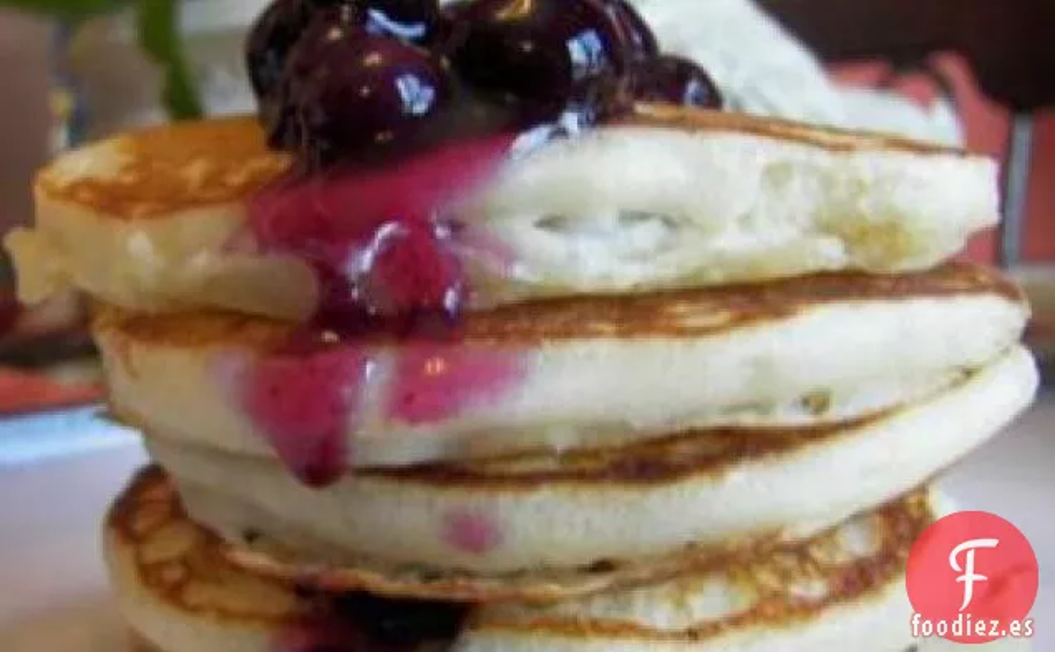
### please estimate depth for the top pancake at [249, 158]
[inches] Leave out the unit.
8.9

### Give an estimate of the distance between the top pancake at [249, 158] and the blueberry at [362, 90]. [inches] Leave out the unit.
1.2

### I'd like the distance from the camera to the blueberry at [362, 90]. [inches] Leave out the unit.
7.8

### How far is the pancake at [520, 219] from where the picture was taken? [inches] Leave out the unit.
7.9

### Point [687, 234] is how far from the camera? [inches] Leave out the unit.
8.1

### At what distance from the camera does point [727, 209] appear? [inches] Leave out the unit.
8.1

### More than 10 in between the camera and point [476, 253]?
No.

